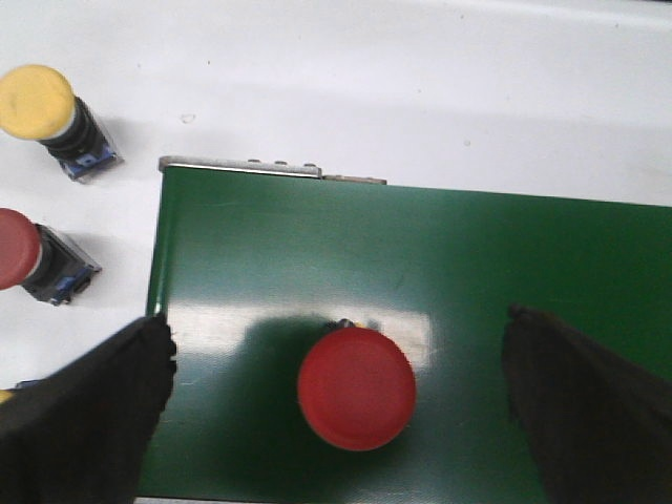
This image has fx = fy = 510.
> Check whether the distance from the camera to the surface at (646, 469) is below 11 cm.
Yes
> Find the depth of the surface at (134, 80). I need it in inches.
13.0 in from the camera.
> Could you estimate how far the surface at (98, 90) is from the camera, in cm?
32.6 cm or so.
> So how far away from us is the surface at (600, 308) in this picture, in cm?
It's 25.0 cm away.
